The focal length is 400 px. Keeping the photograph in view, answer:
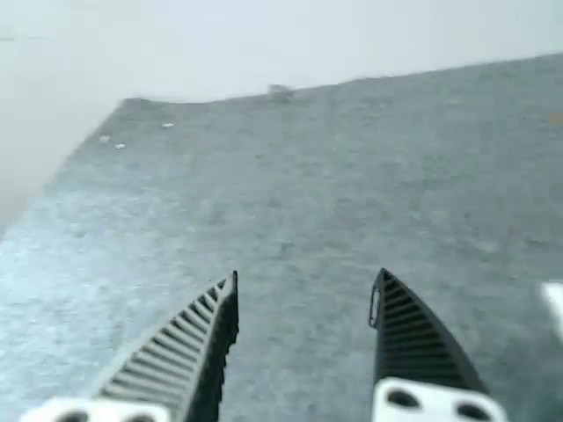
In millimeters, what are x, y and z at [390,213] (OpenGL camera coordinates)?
(78, 0, -282)

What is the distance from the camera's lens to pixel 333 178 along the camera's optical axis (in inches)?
12.50

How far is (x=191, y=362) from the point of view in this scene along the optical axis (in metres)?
0.085

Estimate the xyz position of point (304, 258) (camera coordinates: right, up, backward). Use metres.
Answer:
(0.017, -0.031, -0.274)

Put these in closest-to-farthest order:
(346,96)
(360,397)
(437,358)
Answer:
(437,358) < (360,397) < (346,96)

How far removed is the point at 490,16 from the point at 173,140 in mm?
333

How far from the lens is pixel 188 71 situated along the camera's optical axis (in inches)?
20.72

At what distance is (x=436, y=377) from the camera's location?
80 millimetres

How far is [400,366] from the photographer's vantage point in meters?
0.086

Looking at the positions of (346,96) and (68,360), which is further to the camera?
(346,96)

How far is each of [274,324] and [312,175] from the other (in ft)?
0.428

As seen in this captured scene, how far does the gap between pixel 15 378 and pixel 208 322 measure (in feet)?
0.871

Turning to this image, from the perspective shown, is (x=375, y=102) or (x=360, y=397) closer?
(x=360, y=397)

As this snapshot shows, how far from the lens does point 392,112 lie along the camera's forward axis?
1.154 ft

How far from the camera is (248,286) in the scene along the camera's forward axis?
272mm

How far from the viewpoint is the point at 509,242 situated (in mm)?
246

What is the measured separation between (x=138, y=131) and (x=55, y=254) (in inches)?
6.48

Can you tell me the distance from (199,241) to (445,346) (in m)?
0.245

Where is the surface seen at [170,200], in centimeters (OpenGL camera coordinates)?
(-9.8, 1.1, -35.3)

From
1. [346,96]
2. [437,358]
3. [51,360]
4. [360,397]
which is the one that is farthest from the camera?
[346,96]

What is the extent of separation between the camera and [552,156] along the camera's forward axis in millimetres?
277

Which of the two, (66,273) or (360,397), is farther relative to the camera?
(66,273)

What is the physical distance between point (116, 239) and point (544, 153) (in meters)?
0.340
